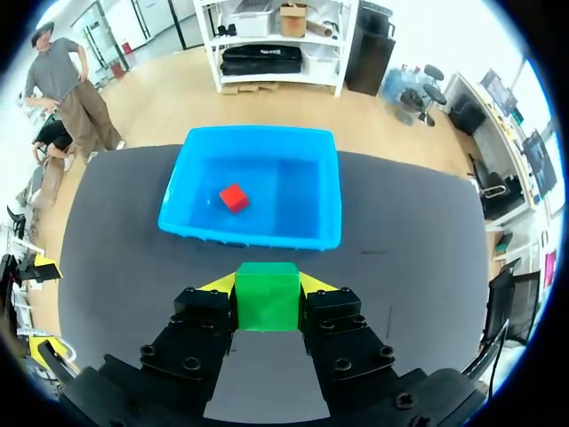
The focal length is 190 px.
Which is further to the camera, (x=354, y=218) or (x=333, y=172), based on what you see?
(x=354, y=218)

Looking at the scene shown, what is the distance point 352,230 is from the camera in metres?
0.273

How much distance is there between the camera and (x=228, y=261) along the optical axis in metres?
0.261

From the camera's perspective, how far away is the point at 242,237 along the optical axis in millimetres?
201

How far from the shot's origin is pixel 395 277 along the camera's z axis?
0.241 metres

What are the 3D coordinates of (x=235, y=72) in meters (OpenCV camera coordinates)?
(-0.340, -1.169, 1.299)

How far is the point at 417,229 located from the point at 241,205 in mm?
310

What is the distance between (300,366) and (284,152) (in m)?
0.338

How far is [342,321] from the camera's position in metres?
0.068

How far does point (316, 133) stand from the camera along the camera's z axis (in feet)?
0.833

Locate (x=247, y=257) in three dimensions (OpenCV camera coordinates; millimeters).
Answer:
(-39, 72, 264)

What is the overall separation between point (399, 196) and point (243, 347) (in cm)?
36.3

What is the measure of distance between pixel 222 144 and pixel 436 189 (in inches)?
17.29

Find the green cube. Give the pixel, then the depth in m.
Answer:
[268,299], 0.092 m

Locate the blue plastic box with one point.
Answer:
[252,234]

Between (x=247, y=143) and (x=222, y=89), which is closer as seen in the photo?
(x=247, y=143)

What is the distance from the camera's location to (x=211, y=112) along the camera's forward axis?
1413 mm

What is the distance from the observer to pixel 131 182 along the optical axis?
1.040ft

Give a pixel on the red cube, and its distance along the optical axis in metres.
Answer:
(234, 197), 0.263 metres

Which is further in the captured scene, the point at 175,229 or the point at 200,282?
the point at 200,282
